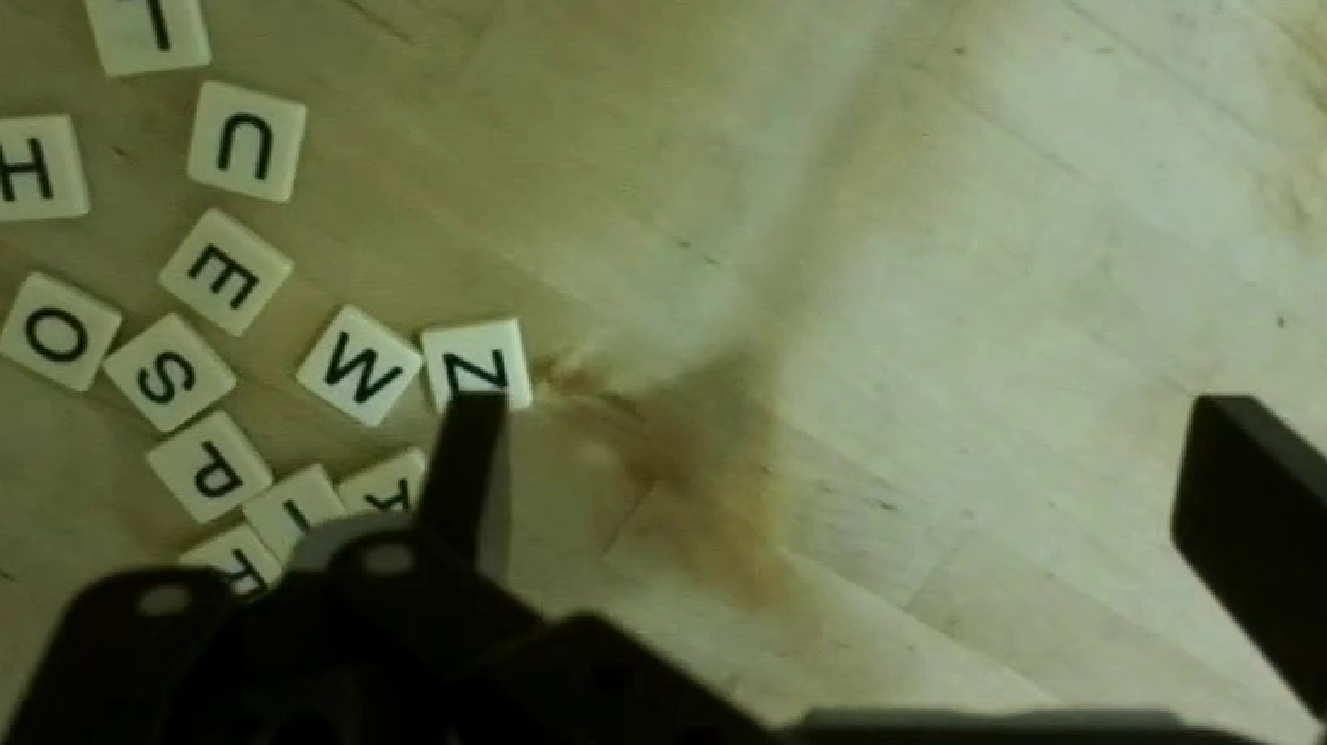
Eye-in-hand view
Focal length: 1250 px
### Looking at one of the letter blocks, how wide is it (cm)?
1.9 centimeters

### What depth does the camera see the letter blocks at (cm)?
22.4 centimeters

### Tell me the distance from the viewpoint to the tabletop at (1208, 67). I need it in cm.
22.2 centimeters

